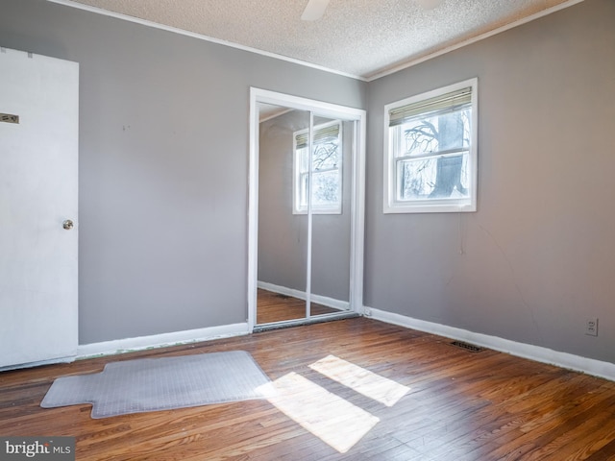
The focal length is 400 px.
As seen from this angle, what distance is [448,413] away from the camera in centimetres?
210

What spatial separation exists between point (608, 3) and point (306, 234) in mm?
2860

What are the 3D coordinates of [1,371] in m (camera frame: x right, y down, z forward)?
(-1.96, 0.90, 2.57)

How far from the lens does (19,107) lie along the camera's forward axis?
2.54 meters

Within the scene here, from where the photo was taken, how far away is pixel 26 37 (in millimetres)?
2684

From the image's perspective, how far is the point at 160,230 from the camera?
3184mm

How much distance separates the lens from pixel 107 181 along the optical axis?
2.97 meters

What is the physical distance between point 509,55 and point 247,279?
9.18 ft

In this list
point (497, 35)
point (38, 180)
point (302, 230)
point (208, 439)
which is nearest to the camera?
point (208, 439)

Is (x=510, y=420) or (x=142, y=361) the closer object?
(x=510, y=420)

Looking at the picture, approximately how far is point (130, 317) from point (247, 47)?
2.47 metres

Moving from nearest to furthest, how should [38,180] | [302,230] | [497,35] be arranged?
[38,180] < [497,35] < [302,230]

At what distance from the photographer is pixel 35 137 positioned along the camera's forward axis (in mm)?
2592

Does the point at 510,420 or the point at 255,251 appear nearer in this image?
the point at 510,420

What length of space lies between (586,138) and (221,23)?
2.75 metres

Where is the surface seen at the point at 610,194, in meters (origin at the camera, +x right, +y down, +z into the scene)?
(1.93, -0.23, 2.56)

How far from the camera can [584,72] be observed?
2.68 m

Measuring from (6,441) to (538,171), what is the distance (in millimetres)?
3478

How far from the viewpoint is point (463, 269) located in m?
3.39

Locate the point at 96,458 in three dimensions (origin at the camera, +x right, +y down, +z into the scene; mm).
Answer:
(-862, 933, 1641)

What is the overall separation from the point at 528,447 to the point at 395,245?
2.37m

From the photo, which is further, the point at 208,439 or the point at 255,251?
the point at 255,251

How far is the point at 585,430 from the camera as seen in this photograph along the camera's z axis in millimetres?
1922
